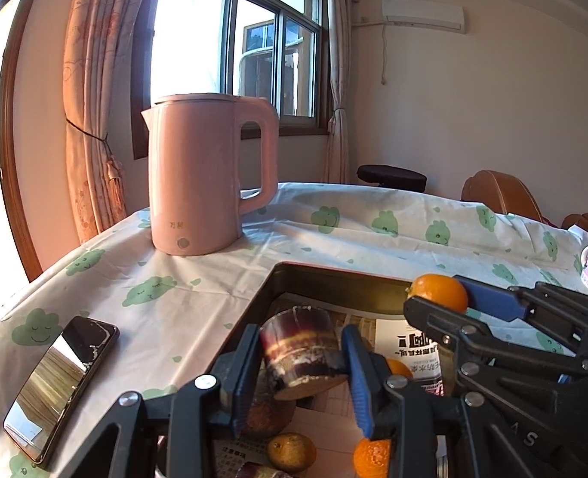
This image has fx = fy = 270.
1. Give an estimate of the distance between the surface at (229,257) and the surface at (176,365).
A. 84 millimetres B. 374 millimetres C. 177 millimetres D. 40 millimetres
C
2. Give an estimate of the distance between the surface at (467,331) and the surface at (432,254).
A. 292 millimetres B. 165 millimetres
A
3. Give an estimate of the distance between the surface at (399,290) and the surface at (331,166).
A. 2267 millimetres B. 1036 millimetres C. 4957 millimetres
A
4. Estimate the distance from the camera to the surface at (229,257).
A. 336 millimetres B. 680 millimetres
A
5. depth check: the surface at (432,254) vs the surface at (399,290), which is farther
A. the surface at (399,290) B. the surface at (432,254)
B
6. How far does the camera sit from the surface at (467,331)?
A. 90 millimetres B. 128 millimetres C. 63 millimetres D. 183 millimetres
A
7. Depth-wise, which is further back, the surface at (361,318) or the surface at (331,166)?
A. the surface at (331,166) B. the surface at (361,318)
A
